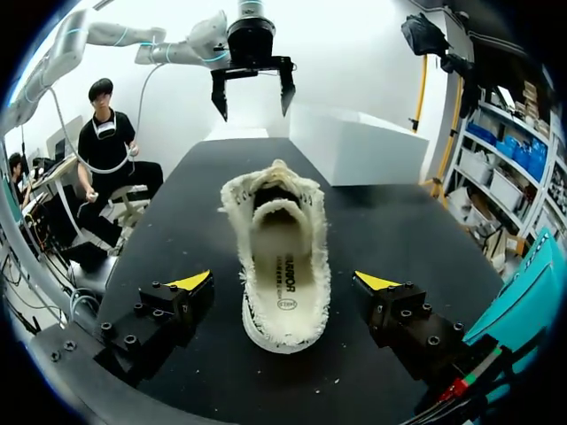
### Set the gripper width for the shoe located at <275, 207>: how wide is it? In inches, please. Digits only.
2.7

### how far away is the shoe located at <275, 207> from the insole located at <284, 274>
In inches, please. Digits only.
2.6

